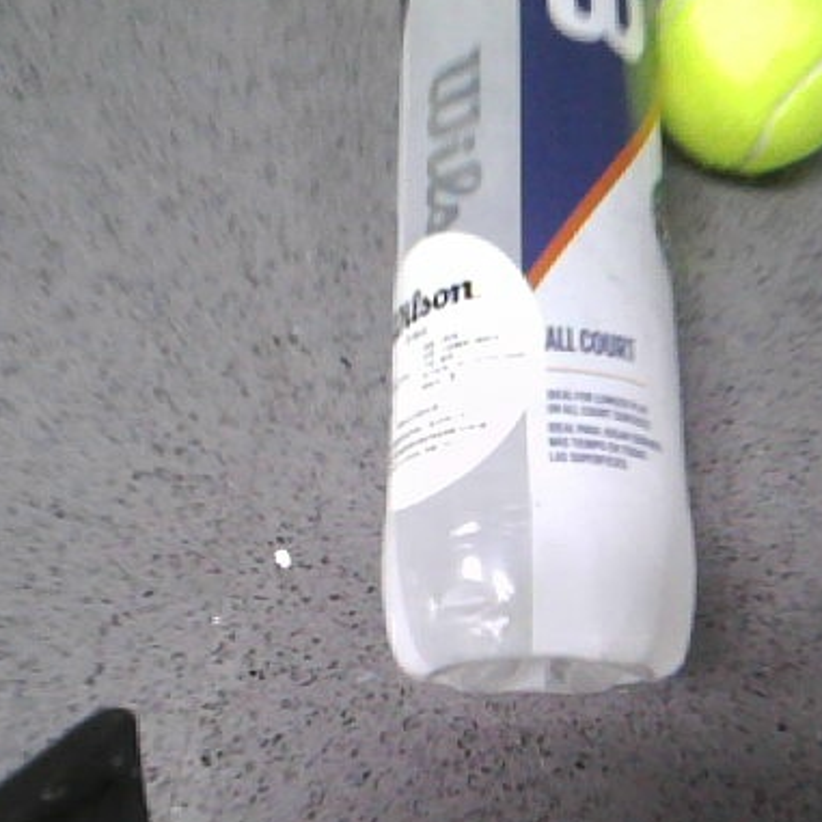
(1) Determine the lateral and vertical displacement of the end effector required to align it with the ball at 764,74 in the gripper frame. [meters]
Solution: 0.071 meters to the right and 0.073 meters up
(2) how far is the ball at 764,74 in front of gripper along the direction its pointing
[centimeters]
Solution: 22.1 centimeters
